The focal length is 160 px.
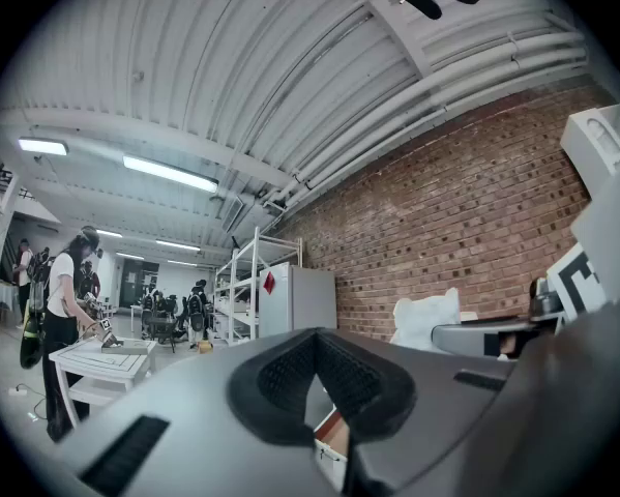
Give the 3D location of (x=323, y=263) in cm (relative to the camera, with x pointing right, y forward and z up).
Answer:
(14.8, 169.8, -16.5)

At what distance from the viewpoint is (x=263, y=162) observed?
1836 mm

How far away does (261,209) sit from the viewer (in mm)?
2322

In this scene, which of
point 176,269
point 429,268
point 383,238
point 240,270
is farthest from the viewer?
point 176,269

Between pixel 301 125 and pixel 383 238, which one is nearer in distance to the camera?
pixel 383 238

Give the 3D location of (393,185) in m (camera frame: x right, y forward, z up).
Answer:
(0.726, 1.218, 0.554)

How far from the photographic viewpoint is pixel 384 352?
68 millimetres

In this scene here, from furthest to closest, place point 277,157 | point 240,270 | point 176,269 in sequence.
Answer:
point 176,269 > point 240,270 > point 277,157

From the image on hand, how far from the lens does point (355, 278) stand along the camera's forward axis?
1354mm

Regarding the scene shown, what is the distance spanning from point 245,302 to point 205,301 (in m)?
2.11

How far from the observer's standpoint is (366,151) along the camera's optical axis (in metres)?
1.29

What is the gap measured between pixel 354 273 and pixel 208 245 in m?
3.99

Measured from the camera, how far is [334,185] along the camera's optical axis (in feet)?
5.91

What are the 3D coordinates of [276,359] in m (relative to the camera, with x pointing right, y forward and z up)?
(-0.017, 0.066, -0.055)

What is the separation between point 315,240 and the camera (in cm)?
188.6

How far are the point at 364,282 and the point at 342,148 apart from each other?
1371mm

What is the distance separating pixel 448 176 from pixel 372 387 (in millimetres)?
1414

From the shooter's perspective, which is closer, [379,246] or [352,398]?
[352,398]

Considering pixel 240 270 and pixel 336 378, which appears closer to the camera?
pixel 336 378

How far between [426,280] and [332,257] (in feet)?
2.99

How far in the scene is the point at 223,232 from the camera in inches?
133.00

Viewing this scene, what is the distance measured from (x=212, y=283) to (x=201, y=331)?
197.1 cm

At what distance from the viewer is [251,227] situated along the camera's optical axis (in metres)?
2.85
